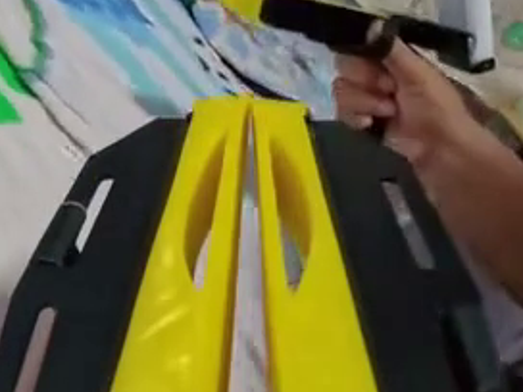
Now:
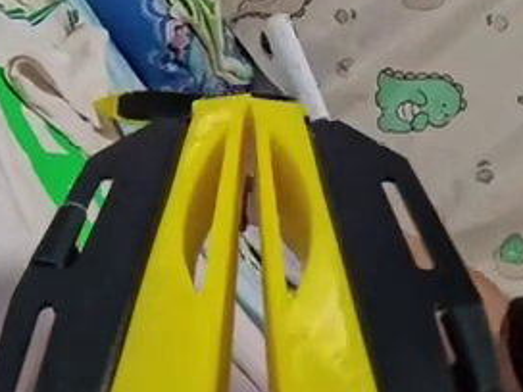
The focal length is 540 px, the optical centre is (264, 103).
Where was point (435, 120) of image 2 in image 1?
out of view
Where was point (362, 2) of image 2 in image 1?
out of view
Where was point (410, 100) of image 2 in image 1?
out of view
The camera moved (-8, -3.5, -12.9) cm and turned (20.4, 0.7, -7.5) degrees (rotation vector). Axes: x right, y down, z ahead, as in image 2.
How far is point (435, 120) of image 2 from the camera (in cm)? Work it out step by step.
Same point in image 1: out of view, so can't triangulate
Depth ≈ 163.3 cm
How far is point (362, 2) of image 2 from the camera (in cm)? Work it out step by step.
Same point in image 1: out of view, so can't triangulate
Depth ≈ 176.7 cm
